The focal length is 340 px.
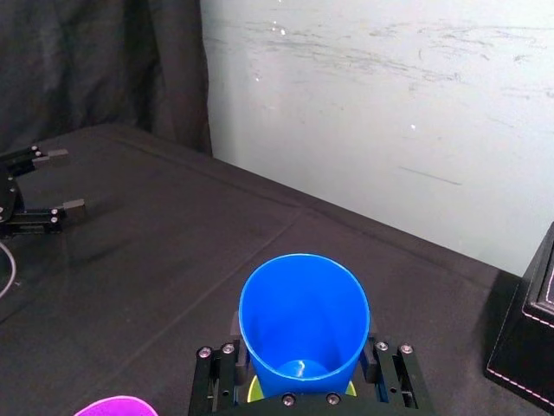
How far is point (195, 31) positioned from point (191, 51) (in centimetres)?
4.2

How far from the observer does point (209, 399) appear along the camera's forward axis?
0.136m

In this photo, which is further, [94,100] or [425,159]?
[94,100]

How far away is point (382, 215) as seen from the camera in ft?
2.571

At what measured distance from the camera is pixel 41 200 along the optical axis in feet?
1.734

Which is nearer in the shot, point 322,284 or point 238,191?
point 322,284

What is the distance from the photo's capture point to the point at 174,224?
1.561ft

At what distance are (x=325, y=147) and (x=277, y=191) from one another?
307 mm

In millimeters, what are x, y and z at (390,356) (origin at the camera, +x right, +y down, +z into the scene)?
(49, 64, 151)

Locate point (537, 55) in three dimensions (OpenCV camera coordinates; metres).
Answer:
(0.367, -0.225, 0.482)

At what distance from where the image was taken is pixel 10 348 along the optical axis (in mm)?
319

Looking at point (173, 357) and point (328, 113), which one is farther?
point (328, 113)

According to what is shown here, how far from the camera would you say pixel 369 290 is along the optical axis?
37.1 centimetres

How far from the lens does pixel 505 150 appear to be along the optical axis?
562 mm

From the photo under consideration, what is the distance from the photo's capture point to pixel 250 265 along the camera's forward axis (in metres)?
0.407

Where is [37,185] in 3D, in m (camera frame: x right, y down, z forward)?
(-0.407, -0.046, 0.566)

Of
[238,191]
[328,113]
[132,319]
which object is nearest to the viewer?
[132,319]

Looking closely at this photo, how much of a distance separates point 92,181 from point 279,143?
46.5 centimetres

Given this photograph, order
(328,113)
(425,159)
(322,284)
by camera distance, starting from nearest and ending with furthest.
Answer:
1. (322,284)
2. (425,159)
3. (328,113)

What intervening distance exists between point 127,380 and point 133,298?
0.096 m

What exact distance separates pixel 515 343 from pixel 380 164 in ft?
1.683

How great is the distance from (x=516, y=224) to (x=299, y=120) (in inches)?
19.37

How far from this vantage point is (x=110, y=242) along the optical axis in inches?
17.53
